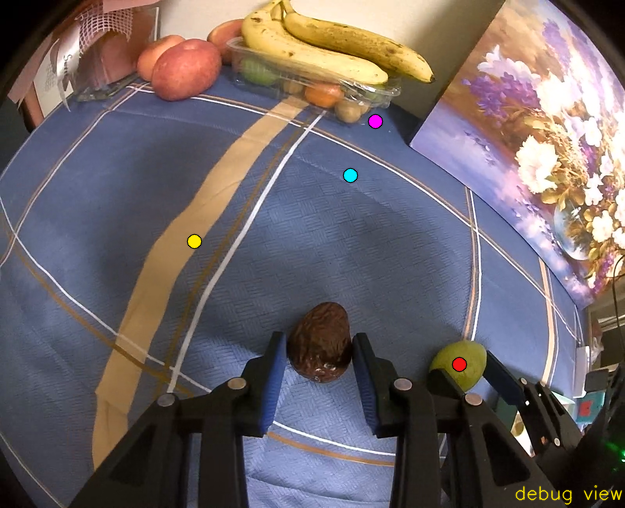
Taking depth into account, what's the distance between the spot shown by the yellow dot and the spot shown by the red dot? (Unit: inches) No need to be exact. 7
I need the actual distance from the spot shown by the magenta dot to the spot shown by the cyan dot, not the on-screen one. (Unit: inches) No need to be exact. 5
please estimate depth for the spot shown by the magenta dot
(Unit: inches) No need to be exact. 9
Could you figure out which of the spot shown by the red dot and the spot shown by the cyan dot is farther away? spot shown by the cyan dot
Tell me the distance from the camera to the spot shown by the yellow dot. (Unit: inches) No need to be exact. 5
